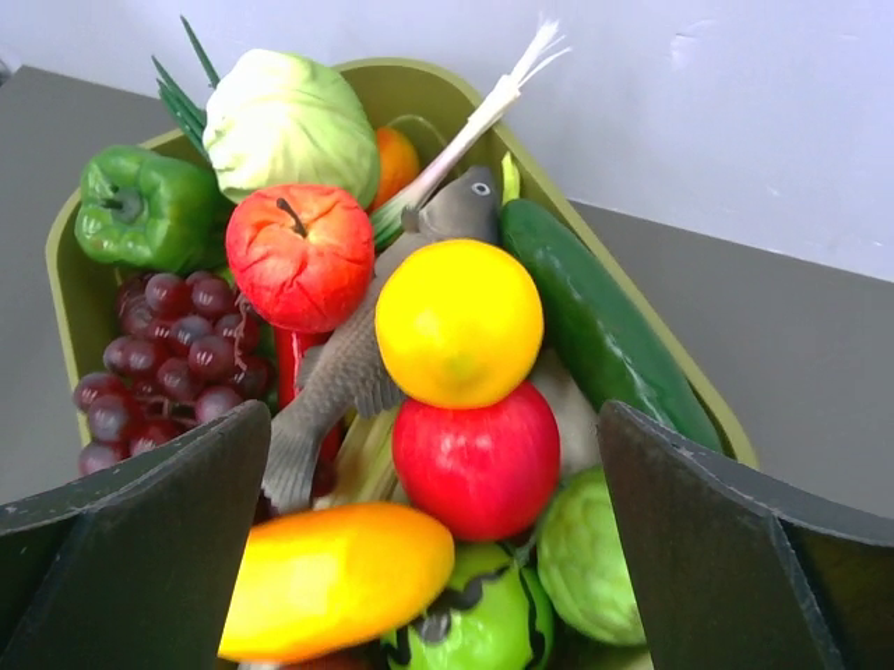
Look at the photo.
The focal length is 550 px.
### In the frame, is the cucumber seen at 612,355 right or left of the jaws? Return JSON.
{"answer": "right"}

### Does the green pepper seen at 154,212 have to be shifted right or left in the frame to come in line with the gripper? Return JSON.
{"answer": "right"}

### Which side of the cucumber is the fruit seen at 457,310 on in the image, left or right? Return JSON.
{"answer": "left"}

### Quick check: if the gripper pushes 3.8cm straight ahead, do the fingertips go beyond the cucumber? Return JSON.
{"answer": false}

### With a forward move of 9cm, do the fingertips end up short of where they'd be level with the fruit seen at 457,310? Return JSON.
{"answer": false}

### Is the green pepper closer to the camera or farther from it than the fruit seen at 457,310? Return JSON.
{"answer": "farther"}

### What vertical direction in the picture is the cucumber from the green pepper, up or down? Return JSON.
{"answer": "down"}

